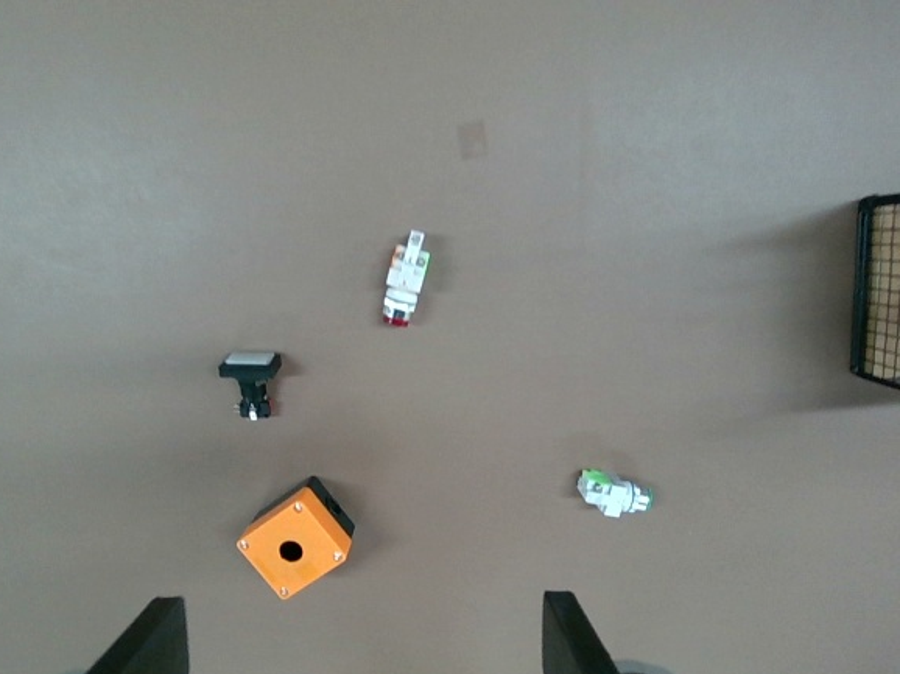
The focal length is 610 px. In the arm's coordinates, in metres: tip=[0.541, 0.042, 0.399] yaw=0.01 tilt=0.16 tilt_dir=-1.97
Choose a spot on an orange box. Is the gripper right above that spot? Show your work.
Orange box: pixel (299, 537)
Spot straight below the gripper: (423, 343)
Error right in the picture ≈ -0.111 m
Error up in the picture ≈ -0.165 m
Picture right, in the arm's axes = (cos(yaw), sin(yaw)) = (cos(0.01), sin(0.01)) = (1.000, 0.010)
Picture up, in the arm's axes = (-sin(yaw), cos(yaw)) = (-0.010, 1.000)
Move = error right · picture right + error up · picture up = -0.111 · (1.000, 0.010) + (-0.165) · (-0.010, 1.000) = (-0.109, -0.166) m
New position = tip + move = (0.541, 0.042) + (-0.109, -0.166) = (0.432, -0.124) m
Length of the move = √((-0.109)² + (-0.166)²) = 0.199 m
Lined up (within 0.02 m)? 0.199 ≥ 0.02, so no
